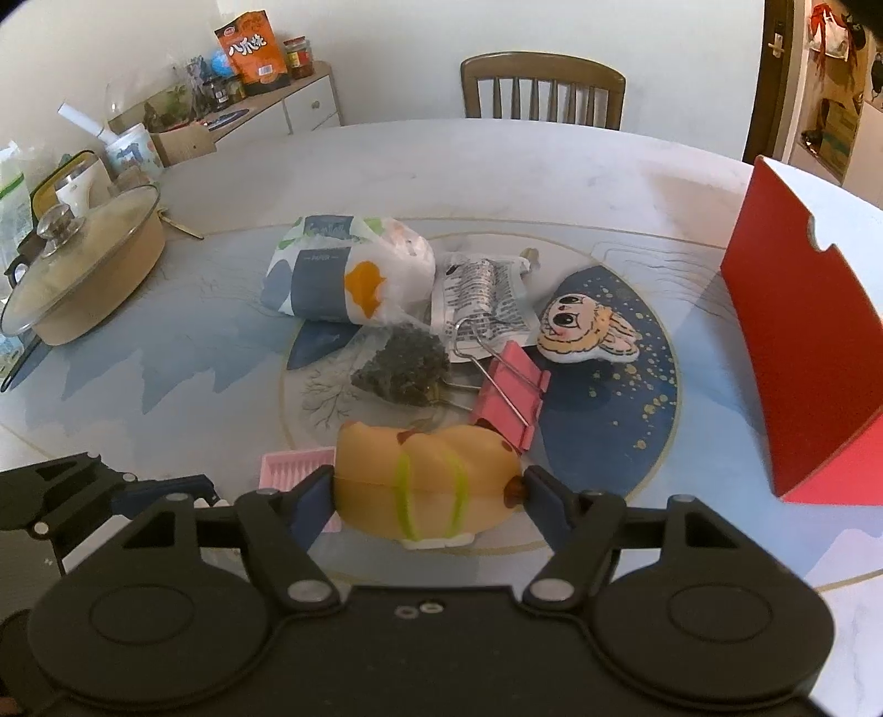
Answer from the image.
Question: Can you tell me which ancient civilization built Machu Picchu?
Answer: Machu Picchu was built by the Inca.

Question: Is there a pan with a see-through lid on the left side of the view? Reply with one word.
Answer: Yes

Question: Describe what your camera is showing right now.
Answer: A black gripper holds a yellowish toy above a round table scattered with small items, with a lidded pan on the left and a red box-like object on the right.

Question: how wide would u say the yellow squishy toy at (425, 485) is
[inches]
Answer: ~1.4 inches

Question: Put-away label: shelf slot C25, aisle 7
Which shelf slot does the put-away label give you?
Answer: Shelf slot C25

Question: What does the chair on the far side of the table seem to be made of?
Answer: The chair seems to be made of wood.

